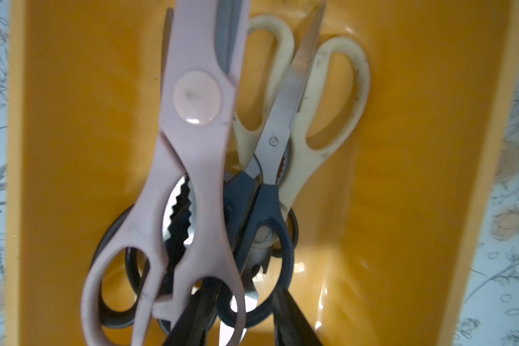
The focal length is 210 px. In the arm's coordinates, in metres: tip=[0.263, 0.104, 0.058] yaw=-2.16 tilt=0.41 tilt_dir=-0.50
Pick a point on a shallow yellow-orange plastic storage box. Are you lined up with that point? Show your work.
Shallow yellow-orange plastic storage box: at (389, 207)
Where the gripper would land: (242, 300)
Gap right in the picture: about 0.072 m
Gap up in the picture: about 0.040 m
Picture right, in the arm's axes = (cos(yaw), sin(yaw)) = (cos(-2.16), sin(-2.16)) = (-0.556, -0.831)
Picture up, in the arm's axes = (-sin(yaw), cos(yaw)) = (0.831, -0.556)
Move = gap right * picture right + gap up * picture up = 0.072 * (-0.556, -0.831) + 0.040 * (0.831, -0.556) = (-0.007, -0.082) m
Target = tip + move = (0.263, 0.104) + (-0.007, -0.082) = (0.256, 0.022) m
Length of the move = sqrt((-0.007)^2 + (-0.082)^2) = 0.082 m
Lined up (within 0.02 m)? 0.082 >= 0.02, so no
